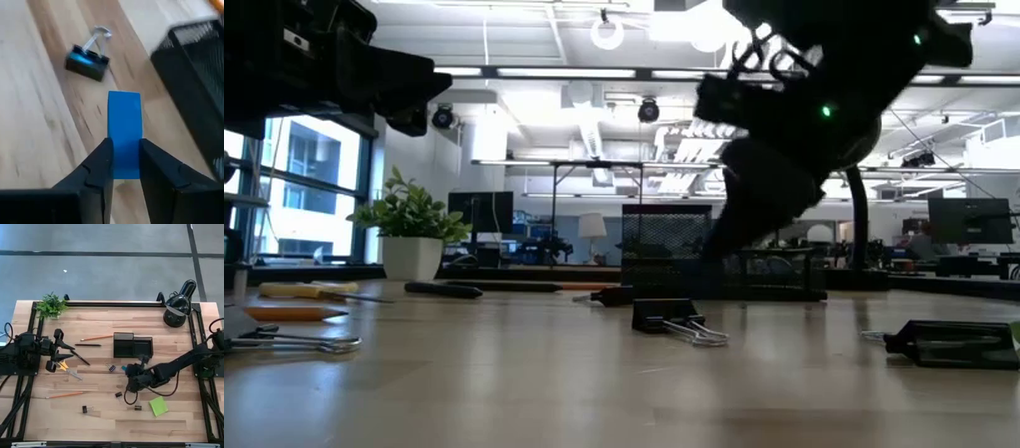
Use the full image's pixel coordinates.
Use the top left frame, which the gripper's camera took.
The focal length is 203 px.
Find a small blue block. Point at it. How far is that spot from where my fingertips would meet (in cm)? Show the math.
Where the fingertips would meet: at (128, 146), depth ≈ 10.9 cm
Small blue block: at (124, 118), depth ≈ 11.0 cm
Ahead = object depth − fingertip depth = 11.0 − 10.9 = 0.1 cm
Right of the fingertips ≈ -0.2 cm
Down from the fingertips ≈ -1.5 cm
Straight-line distance = √(ahead² + right² + down²) = √(0.1² + (-0.2)² + (-1.5)²) = 1.5 cm
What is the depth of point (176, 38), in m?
0.15
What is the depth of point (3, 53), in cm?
15.6
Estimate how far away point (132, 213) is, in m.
0.14
